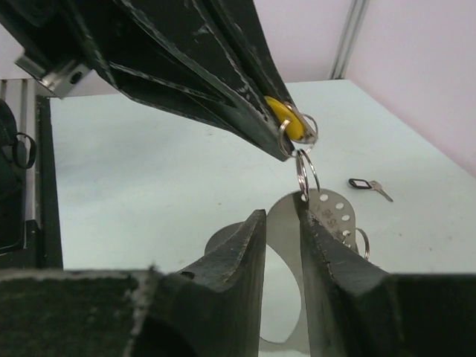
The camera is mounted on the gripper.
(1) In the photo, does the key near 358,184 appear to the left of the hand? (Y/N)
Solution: N
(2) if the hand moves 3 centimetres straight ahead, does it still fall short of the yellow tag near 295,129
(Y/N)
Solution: N
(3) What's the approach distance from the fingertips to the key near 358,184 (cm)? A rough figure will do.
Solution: 26
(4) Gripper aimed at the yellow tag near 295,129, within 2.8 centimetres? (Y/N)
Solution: N
